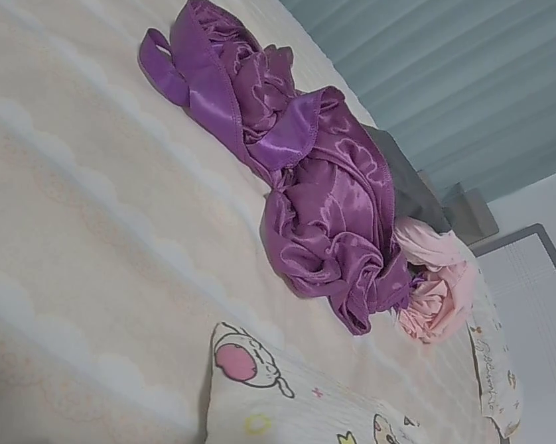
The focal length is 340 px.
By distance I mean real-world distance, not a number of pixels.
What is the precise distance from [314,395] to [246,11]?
2.040 ft

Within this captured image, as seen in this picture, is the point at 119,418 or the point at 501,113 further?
the point at 501,113

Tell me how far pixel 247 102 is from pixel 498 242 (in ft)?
5.47

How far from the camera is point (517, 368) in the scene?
1106 mm

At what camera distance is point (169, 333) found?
157 mm

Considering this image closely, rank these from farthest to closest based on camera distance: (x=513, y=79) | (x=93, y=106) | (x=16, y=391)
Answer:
(x=513, y=79) > (x=93, y=106) > (x=16, y=391)

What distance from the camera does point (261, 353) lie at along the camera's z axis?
0.589ft

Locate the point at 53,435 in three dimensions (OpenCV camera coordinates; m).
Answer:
(-0.080, 0.074, 0.091)

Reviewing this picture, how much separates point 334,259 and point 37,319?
241mm

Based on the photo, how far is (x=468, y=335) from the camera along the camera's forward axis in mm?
954

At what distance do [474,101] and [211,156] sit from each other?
159.4cm

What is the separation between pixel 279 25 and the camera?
761mm

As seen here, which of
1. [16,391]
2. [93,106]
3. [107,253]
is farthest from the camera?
[93,106]

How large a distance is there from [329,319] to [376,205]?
4.90 inches

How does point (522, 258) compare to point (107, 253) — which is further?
point (522, 258)

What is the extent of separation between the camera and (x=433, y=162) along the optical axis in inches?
66.00

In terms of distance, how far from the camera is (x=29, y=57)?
16.5cm

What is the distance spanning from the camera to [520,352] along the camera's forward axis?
3.743ft

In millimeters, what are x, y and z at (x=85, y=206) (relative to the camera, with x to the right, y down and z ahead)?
(-93, -10, 154)

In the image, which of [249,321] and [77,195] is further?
[249,321]

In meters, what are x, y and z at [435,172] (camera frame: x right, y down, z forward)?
(0.801, -0.268, 1.718)

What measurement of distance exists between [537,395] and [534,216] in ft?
2.90

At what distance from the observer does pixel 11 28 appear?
16.3 cm
